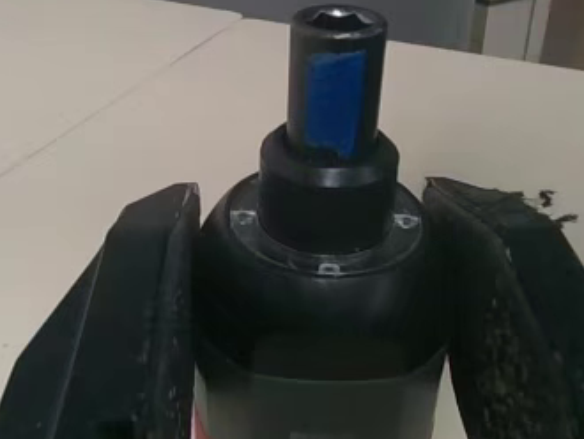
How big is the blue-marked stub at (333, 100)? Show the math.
True size ≈ 1.1 cm
Edges: (329, 150), (338, 53)
Apparent size = √((338 - 329)² + (150 - 53)²) = 97 px
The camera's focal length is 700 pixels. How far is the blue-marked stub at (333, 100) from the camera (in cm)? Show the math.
Depth = focal length · true size / apparent size = 700 · 1.1 / 97 = 7.9 cm
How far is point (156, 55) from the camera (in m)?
0.494
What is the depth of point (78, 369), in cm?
6.3
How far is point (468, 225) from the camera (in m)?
0.078
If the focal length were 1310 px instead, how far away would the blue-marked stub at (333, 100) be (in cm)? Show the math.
Depth = focal length · true size / apparent size = 1310 · 1.1 / 97 = 14.9 cm
